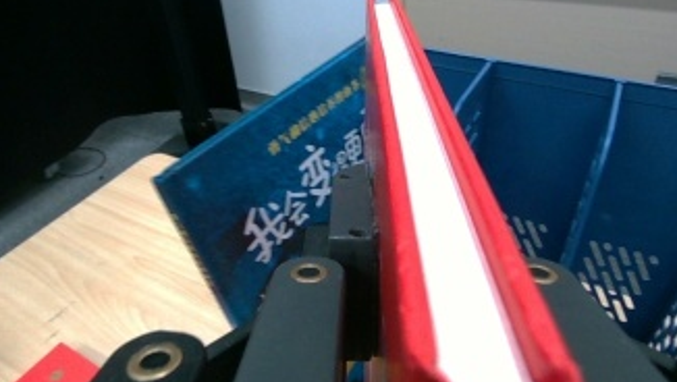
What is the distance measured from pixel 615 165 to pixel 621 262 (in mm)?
93

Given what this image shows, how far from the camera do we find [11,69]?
4.570 feet

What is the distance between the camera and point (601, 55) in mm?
1250

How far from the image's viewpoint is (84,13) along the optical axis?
149.8 cm

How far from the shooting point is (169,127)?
1968mm

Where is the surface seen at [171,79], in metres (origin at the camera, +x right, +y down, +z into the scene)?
(-0.615, -0.411, 1.665)

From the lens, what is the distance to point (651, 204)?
0.311 metres

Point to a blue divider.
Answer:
(605, 181)

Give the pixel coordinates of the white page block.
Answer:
(437, 225)

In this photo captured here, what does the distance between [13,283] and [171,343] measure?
61.7 centimetres

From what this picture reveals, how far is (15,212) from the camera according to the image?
1.612 m

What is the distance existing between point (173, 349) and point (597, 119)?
313 millimetres

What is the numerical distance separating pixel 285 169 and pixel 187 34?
1.499 metres

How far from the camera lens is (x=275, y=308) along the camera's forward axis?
0.222 feet

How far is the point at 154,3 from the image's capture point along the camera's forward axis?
1468mm

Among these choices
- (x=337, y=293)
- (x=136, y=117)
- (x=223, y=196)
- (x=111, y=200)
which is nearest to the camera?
(x=337, y=293)

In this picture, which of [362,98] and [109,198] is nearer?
[362,98]

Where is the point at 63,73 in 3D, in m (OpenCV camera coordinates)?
(-0.931, -0.399, 1.535)
